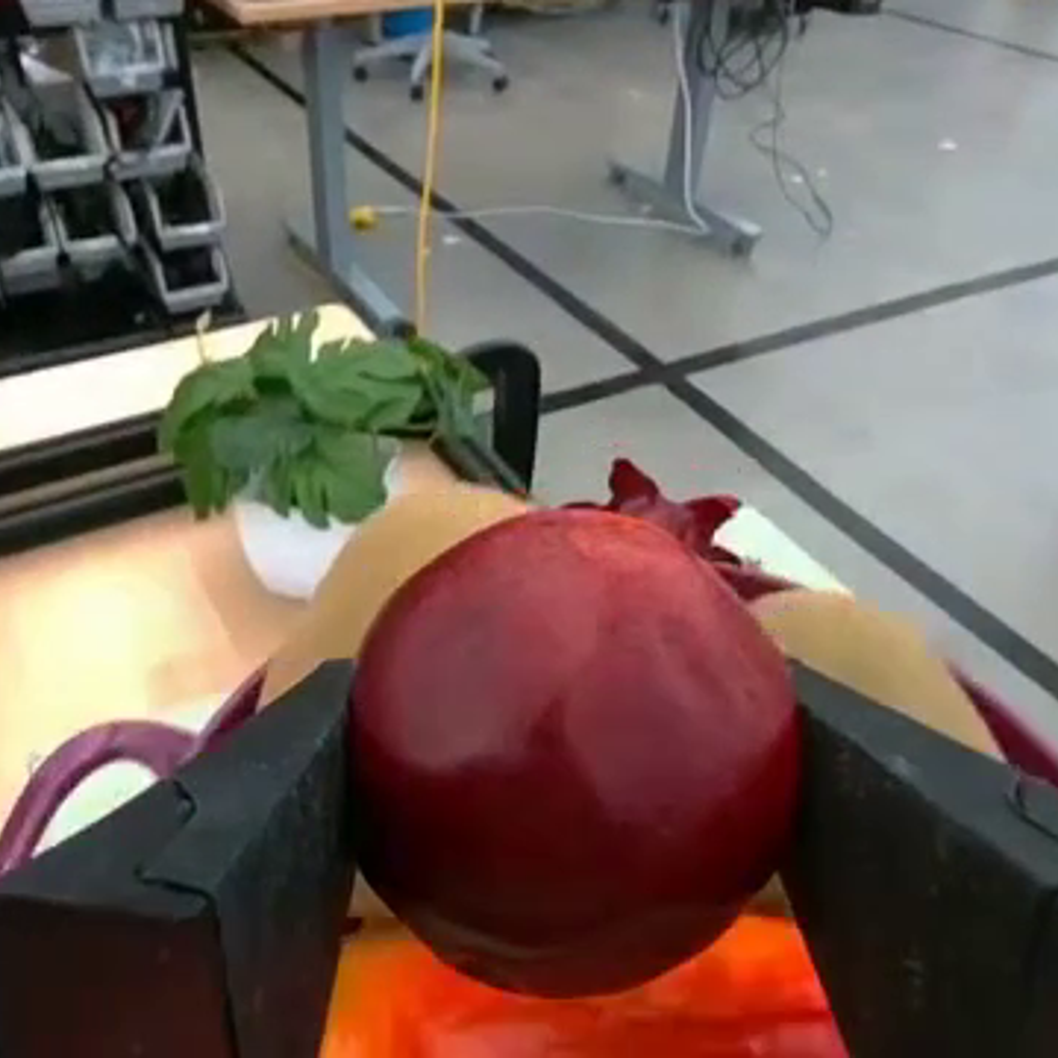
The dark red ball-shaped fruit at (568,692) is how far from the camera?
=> 8.3 centimetres
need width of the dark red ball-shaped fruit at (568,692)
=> 4.2 centimetres
